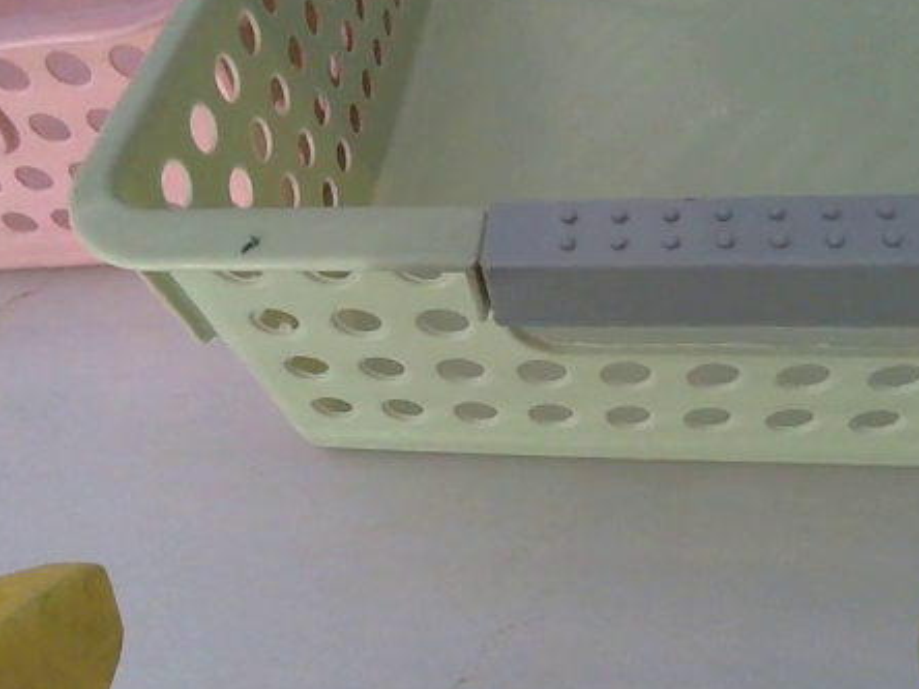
[INFO] the green basket at pixel 677,48 approach depth from the gripper tips: 19.0 cm
[INFO] lateral and vertical end effector move to the grey handle at pixel 822,255: 3.6 cm to the right; 3.5 cm up
[INFO] TCP vertical move in camera frame for the pink basket at pixel 36,131: up
[INFO] the green basket at pixel 677,48 L/R of the fingertips: right
